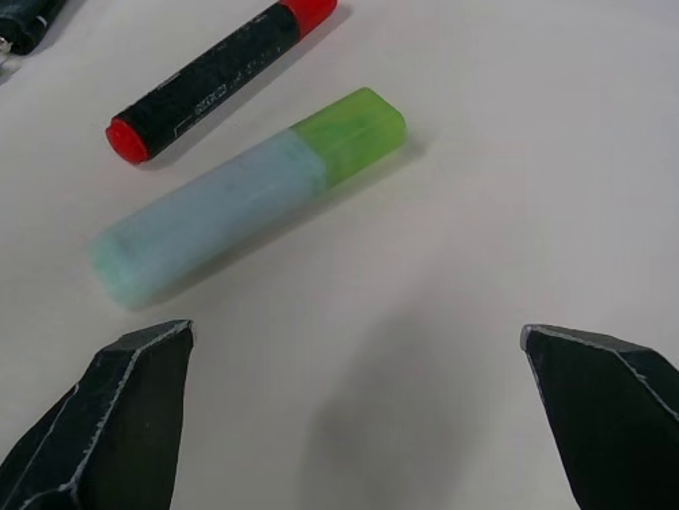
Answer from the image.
From the image, the width of the highlighter at column 247, row 196 is estimated at 2.8 cm.
At full length, the highlighter at column 247, row 196 measures close to 11.9 cm.
Seen from the camera, the highlighter at column 247, row 196 lies at a depth of 18.3 cm.
